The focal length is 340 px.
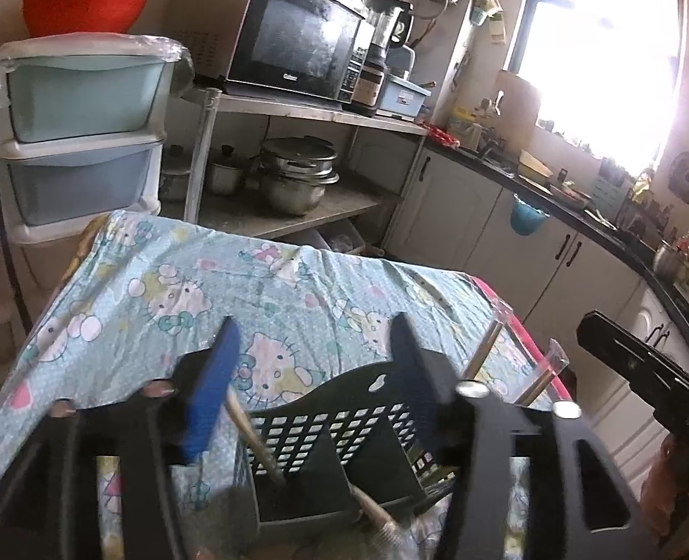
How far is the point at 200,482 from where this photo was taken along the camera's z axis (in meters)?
0.23

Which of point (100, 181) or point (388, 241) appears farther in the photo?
point (388, 241)

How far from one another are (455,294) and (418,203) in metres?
1.02

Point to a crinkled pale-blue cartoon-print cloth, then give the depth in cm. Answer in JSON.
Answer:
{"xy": [178, 301], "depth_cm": 39.1}

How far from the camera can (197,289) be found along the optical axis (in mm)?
421

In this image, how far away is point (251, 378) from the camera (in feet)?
1.12

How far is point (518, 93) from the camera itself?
154.7cm

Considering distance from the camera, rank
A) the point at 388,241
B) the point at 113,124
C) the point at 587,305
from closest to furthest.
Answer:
the point at 113,124 → the point at 587,305 → the point at 388,241

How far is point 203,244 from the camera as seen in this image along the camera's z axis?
1.654 feet

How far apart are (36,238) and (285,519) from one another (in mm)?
580

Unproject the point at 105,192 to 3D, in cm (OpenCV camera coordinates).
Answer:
(-43.2, -15.1, 49.0)

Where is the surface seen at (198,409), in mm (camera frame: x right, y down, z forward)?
(-36, 33, 75)

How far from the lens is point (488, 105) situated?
55.96 inches

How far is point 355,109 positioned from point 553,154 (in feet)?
4.35

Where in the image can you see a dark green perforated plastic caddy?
(343, 449)

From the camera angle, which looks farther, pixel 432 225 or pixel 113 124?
pixel 432 225

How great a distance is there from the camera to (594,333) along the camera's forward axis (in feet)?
0.47

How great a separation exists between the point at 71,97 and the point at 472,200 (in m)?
1.49

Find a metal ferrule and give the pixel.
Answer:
(387, 530)

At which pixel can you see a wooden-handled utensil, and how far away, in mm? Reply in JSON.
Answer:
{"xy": [255, 444], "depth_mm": 180}

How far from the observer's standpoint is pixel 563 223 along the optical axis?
1231mm
